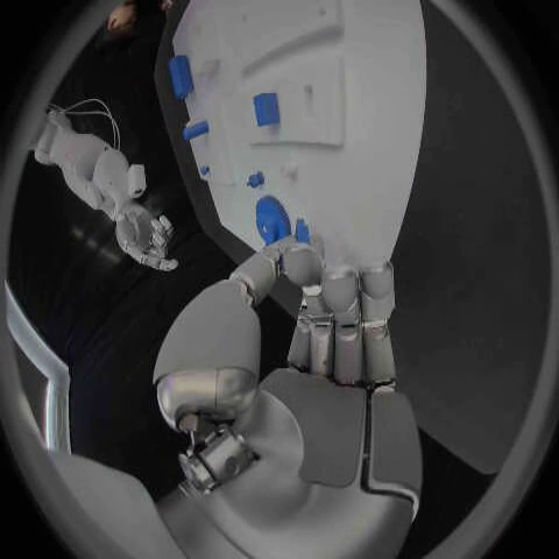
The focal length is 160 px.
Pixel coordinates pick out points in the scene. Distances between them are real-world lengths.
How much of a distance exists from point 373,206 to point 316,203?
5.5 cm

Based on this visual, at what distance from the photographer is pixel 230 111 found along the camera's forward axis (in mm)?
146

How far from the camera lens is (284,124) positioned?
0.110 m

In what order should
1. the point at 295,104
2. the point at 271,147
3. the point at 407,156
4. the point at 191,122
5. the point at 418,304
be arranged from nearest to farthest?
the point at 407,156 < the point at 295,104 < the point at 418,304 < the point at 271,147 < the point at 191,122

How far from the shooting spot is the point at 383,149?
78 millimetres

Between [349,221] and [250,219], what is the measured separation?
17.7 cm

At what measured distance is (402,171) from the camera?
0.076 meters

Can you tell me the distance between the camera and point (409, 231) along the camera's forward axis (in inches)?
3.78

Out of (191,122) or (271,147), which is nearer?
(271,147)

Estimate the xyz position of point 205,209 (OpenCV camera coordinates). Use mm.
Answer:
(-250, -185, 463)

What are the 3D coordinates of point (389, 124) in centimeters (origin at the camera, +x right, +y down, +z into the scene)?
(6.7, -7.8, 6.6)

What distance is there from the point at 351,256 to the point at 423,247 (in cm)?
6.8

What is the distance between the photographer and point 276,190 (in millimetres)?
172

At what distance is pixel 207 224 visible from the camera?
51.9 cm

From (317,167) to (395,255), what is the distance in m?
0.092

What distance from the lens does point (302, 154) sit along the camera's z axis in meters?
0.124

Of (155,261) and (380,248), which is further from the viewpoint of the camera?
(155,261)

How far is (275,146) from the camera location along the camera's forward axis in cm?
13.7

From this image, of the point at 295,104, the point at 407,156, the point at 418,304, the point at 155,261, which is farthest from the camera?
the point at 155,261

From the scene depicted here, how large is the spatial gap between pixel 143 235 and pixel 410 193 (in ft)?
1.406

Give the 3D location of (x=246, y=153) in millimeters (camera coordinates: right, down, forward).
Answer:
(-45, -126, 170)

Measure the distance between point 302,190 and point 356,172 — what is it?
5.9 centimetres
